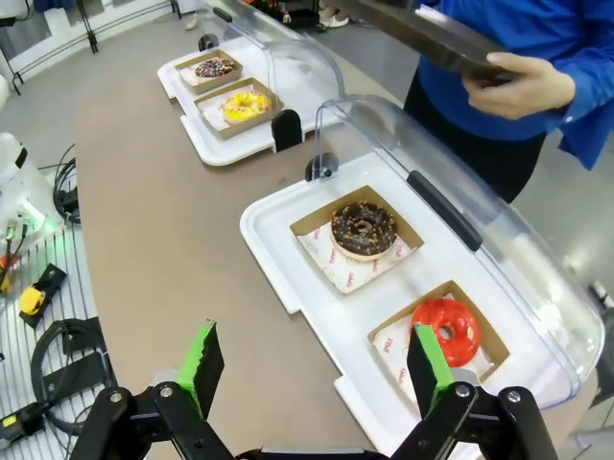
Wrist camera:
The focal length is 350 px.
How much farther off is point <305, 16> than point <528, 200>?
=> 1.059 m
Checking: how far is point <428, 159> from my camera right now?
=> 0.344 m
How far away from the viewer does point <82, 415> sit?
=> 0.475 m
